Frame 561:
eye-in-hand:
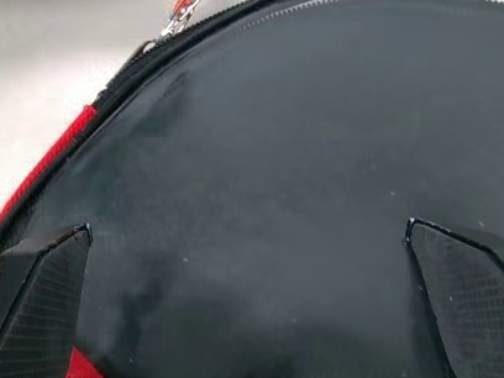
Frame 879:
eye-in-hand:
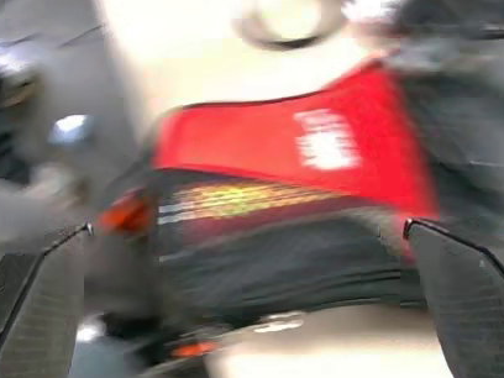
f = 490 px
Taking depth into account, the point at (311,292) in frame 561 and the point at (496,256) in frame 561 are 3.9 cm apart.
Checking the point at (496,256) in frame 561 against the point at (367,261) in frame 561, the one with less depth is the point at (496,256) in frame 561.
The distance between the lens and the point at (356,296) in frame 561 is 10.6 cm.
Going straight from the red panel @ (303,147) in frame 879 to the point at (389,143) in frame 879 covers 4.4 cm.
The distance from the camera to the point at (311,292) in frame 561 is 10.8 cm.
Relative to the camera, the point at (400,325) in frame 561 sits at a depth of 10.2 cm.
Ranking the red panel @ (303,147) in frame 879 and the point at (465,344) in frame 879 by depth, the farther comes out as the red panel @ (303,147) in frame 879.
